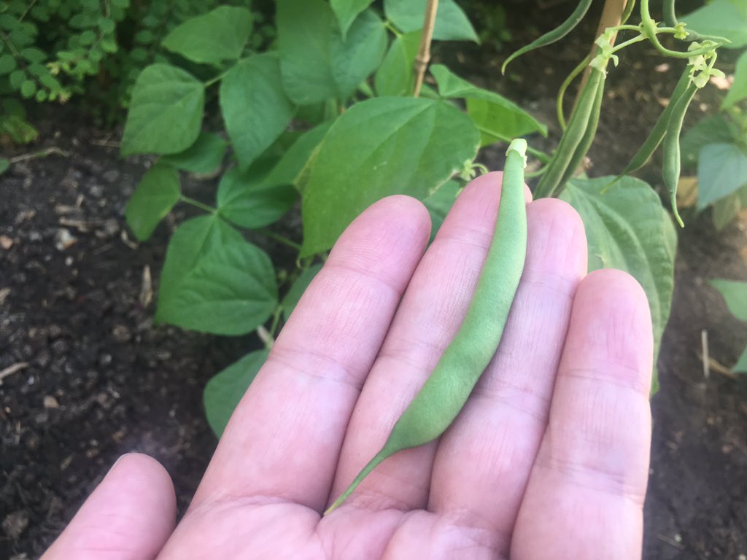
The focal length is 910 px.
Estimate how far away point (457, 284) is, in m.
0.29
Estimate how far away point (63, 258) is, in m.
0.42
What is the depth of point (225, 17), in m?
0.36
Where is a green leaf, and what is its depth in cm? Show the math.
Pixel: (629, 238)
Opposite edges: (596, 179), (656, 386)
Size in the image = √((656 − 596)² + (386 − 179)²) = 216 px
Actual size ≈ 7.5 cm
Distance from the camera = focal length × actual size / size in the image = 910 × 7.5 / 216 = 31.6 cm
